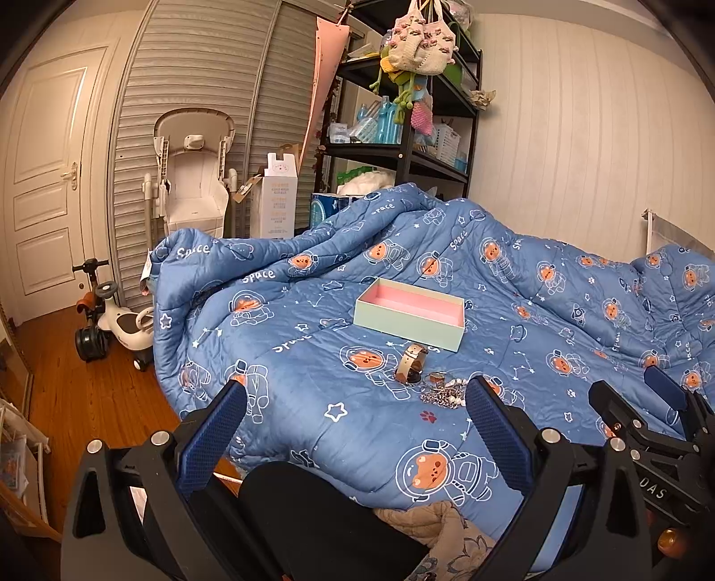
Input: Please tell me the depth of the point at (183, 299) as seen from the camera. In cm, please. A rough figure will do. Number only.
Output: 43
Input: Please tell me the depth of the point at (454, 154) as seen from the camera. In cm, please. A rough figure will do. Number only.
Output: 132
Input: Please tell me the depth of the point at (499, 389) as seen from the camera. In cm, please. A rough figure will do. Number only.
Output: 38
